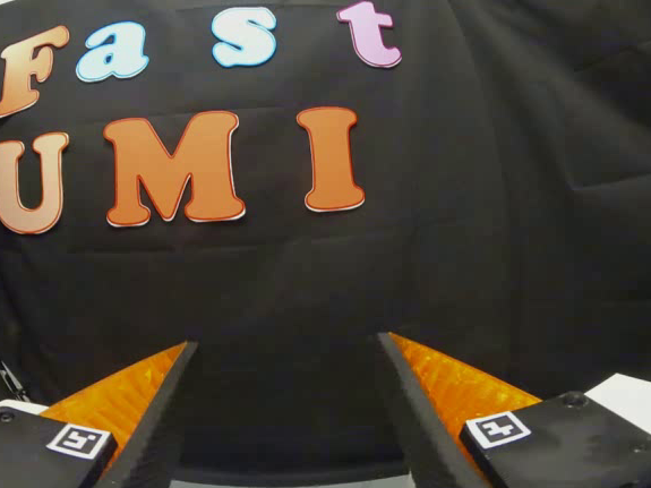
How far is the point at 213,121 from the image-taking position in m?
0.952

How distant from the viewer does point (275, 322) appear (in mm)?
1009

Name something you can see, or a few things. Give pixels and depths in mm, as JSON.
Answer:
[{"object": "black cloth wall", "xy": [570, 169], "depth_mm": 915}]

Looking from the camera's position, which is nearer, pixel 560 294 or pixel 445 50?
pixel 560 294

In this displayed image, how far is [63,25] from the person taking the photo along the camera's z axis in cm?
85.5

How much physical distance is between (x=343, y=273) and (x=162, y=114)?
0.734 metres

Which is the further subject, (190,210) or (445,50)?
(445,50)

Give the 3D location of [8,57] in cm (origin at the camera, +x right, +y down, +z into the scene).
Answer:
(-115.7, -74.4, 80.5)

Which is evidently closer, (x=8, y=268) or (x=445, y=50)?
(x=8, y=268)

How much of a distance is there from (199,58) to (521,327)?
141.8 centimetres

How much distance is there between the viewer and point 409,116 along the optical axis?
1.089 meters

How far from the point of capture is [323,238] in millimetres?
1021

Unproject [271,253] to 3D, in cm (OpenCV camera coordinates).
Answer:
(-14.6, 3.0, 99.7)

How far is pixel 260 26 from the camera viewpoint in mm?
1003

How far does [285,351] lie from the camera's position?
1019mm

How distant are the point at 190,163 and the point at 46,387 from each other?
107.4 cm

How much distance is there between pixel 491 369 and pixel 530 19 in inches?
55.28

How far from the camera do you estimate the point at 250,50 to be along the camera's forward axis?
0.991 meters
